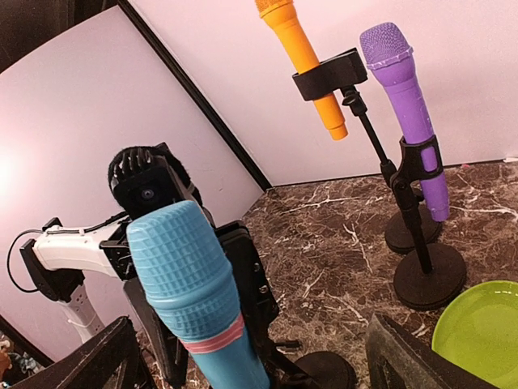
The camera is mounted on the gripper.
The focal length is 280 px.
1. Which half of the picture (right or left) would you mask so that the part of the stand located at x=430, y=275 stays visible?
Left
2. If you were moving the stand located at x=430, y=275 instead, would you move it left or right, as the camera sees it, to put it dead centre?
Left
